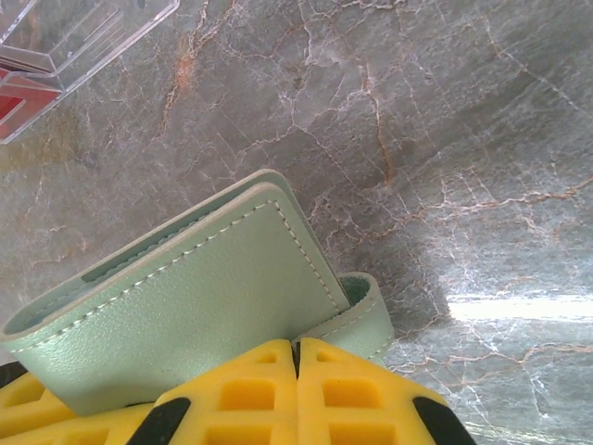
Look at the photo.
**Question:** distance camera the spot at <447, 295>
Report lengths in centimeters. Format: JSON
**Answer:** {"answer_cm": 13.5}

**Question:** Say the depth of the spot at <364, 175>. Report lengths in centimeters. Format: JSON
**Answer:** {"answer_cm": 13.5}

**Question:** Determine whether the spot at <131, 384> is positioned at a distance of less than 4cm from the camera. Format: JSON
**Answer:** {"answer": false}

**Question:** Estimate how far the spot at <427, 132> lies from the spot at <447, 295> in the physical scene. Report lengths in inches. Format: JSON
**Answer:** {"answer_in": 2.4}

